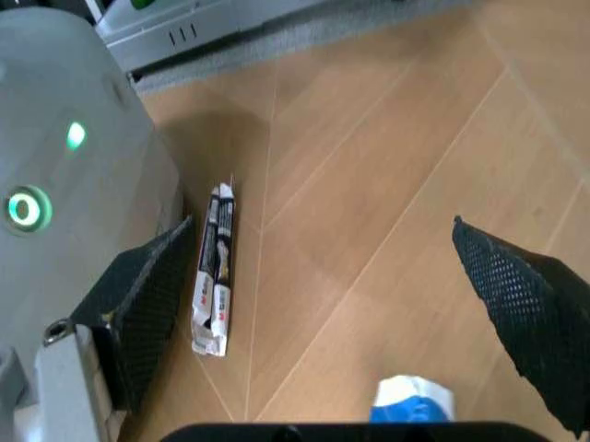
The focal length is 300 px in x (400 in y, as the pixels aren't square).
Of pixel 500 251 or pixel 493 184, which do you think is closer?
pixel 500 251

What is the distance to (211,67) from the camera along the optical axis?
29.05 inches

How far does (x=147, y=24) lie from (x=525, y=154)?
30.68 inches

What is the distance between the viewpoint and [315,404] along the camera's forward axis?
0.961 ft

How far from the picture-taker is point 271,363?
1.070 feet

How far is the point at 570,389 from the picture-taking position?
71mm

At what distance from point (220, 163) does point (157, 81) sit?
0.40 m

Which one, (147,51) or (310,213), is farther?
(147,51)

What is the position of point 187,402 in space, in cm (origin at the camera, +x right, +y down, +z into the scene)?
(-11.6, 15.2, 33.2)

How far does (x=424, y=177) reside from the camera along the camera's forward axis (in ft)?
1.30

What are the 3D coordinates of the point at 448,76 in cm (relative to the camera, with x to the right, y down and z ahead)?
(25.8, -18.0, 48.5)

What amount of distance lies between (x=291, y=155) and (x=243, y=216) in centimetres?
11.3

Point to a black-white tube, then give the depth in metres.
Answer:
[215,271], 0.379 metres

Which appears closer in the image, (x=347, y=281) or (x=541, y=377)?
(x=541, y=377)

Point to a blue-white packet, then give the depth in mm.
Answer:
(410, 405), 226 mm

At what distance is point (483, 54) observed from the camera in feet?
1.60

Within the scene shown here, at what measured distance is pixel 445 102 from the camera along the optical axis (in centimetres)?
45.6

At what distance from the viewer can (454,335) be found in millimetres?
289

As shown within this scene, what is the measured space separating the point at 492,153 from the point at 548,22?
259 mm
